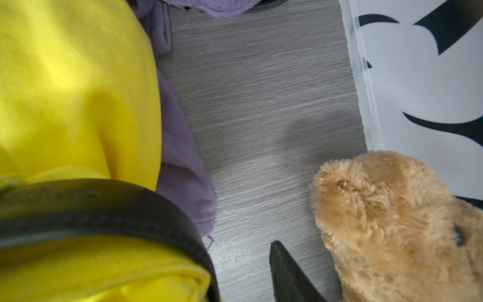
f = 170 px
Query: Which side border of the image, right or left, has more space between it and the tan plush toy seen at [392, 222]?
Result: Left.
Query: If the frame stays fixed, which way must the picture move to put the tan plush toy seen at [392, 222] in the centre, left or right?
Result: Left.
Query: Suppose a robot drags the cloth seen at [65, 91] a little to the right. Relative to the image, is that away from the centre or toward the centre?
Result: Toward the centre.
